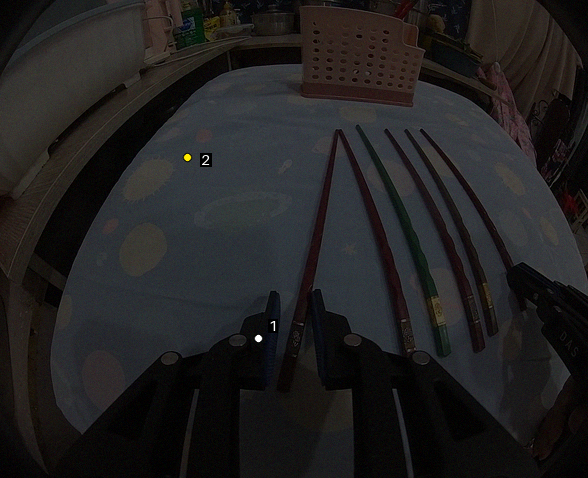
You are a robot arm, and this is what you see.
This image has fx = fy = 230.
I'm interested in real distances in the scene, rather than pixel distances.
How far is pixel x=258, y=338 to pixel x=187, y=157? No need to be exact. Approximately 203 mm
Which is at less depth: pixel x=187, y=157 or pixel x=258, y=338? Pixel x=258, y=338
